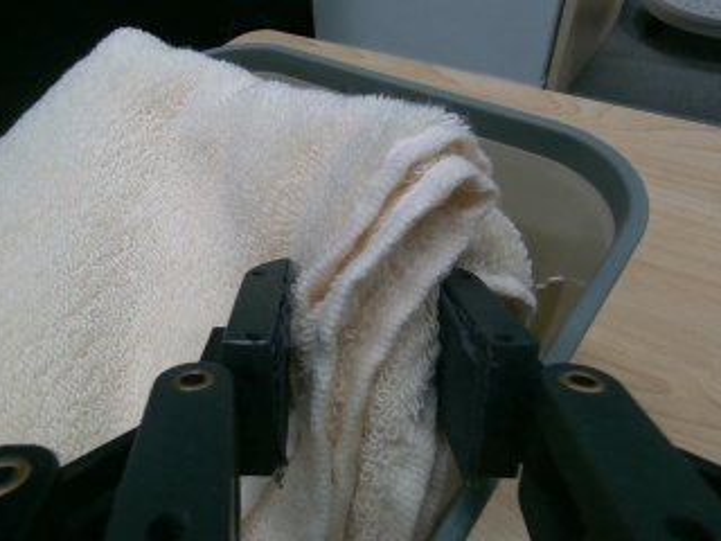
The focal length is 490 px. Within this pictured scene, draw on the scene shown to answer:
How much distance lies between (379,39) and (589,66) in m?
0.63

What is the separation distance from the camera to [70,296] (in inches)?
4.14

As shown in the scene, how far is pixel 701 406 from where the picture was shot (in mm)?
190

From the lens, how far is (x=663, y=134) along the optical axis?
0.987 feet

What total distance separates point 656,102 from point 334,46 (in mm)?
1252

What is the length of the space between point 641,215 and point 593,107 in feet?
0.73

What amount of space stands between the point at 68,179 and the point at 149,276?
0.05m

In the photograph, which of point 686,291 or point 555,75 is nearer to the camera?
point 686,291

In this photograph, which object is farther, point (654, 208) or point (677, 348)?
point (654, 208)

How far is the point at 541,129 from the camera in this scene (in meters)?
0.16

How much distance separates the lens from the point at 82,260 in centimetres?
11.1

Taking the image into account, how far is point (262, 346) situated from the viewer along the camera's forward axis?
6.9cm

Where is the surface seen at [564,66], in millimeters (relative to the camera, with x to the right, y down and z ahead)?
(516, -520, 1294)

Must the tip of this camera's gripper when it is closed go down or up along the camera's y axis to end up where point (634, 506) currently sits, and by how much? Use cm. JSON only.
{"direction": "down", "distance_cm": 1.6}

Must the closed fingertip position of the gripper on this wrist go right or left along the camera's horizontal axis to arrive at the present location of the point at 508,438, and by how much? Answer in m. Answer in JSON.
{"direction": "right", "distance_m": 0.023}

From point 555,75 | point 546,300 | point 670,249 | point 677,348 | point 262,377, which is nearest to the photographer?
point 262,377

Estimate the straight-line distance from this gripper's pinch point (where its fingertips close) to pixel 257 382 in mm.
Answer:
46

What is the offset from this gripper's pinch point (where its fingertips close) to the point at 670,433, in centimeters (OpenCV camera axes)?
(11.2, 5.2, 7.2)

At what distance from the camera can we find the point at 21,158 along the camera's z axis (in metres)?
0.14

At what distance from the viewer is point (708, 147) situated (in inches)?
11.40

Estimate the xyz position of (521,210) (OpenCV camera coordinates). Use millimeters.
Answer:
(57, -21, 180)

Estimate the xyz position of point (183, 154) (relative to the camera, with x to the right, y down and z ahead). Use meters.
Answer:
(-0.044, -0.029, 0.118)

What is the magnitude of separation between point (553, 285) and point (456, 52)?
129.3 cm

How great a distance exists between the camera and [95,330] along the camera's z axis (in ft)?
0.33

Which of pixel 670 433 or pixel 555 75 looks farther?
pixel 555 75

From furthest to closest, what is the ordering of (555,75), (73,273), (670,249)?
1. (555,75)
2. (670,249)
3. (73,273)
